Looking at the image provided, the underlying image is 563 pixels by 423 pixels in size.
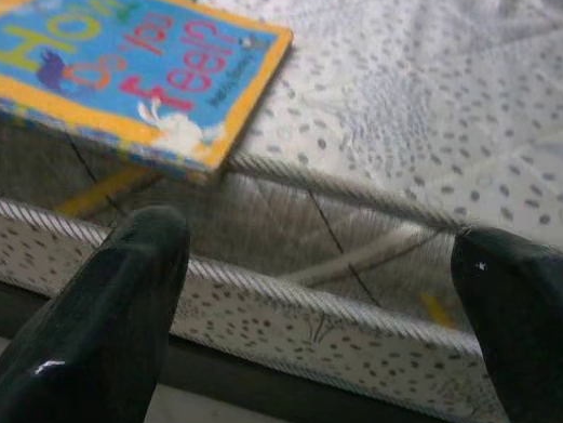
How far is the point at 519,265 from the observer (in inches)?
2.93

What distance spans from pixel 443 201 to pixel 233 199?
4.75 inches

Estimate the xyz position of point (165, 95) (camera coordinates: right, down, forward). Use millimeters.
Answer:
(-68, -68, 260)

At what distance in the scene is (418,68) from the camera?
1.096 ft

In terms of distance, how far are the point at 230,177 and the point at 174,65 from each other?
0.297 feet

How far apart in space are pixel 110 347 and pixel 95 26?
289 millimetres

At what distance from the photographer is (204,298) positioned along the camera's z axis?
312 mm

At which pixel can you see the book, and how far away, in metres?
(106, 68), 0.267 metres

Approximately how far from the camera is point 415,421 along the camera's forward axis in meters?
0.40

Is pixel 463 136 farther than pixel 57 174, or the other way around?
pixel 463 136

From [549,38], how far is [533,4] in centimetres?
6.6

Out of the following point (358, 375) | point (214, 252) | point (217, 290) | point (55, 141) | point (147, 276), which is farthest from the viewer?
point (358, 375)

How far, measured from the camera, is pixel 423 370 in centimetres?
31.0

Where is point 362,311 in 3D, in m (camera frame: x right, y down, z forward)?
(0.051, 0.062, 0.273)

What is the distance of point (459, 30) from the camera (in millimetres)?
379

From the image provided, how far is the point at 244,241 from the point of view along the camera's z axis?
263 mm

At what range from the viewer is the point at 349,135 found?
276 mm

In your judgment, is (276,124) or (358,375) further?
(358,375)
